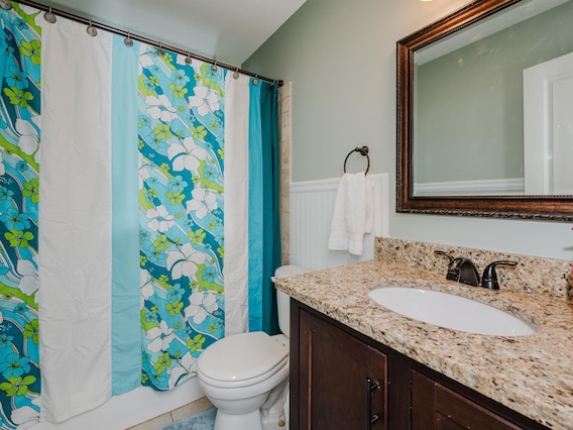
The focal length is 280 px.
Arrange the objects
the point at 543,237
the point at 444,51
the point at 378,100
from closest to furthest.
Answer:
the point at 543,237, the point at 444,51, the point at 378,100

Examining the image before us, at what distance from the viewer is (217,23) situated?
188cm

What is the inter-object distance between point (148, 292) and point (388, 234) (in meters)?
1.29

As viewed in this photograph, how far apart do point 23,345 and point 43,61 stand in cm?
129

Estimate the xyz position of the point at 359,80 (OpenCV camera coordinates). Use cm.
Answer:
(36, -66, 136)

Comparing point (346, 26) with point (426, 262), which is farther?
point (346, 26)

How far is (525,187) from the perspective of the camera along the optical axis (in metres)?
0.83

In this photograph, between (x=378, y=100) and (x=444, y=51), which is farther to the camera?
(x=378, y=100)

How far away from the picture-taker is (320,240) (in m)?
1.63

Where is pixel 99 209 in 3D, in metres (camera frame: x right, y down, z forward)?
(-0.93, -0.03, 1.43)

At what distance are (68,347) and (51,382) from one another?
160mm

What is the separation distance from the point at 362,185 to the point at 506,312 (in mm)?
717

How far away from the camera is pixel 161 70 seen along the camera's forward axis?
1567 millimetres

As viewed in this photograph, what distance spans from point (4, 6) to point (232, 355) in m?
1.82

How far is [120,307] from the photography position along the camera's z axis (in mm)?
1484

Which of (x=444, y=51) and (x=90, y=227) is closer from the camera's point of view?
(x=444, y=51)

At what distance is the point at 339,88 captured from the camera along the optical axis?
1.48 m

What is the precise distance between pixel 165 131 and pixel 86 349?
1.18 metres

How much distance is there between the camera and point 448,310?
2.85 feet

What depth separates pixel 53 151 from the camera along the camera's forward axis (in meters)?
1.33

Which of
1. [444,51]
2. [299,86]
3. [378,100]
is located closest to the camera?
[444,51]

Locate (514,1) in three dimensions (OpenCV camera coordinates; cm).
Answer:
(71, -66, 84)

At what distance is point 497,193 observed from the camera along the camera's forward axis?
34.9 inches
